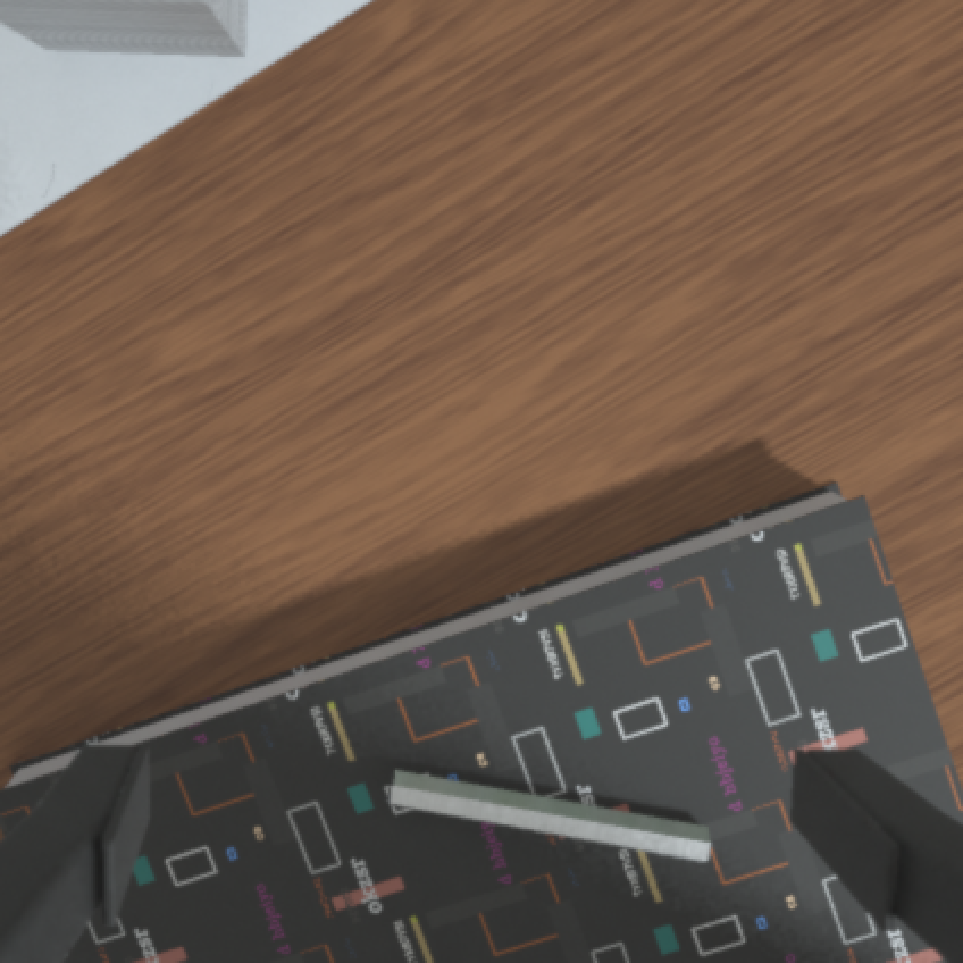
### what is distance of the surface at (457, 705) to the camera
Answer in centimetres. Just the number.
27.2

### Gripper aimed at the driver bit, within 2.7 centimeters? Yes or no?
no

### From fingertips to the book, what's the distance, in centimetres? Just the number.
12.4

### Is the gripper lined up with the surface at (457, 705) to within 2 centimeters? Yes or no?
no

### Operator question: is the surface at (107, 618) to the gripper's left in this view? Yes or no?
yes

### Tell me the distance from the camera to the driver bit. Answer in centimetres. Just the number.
26.6

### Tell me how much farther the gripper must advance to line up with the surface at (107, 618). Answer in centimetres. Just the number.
13.9

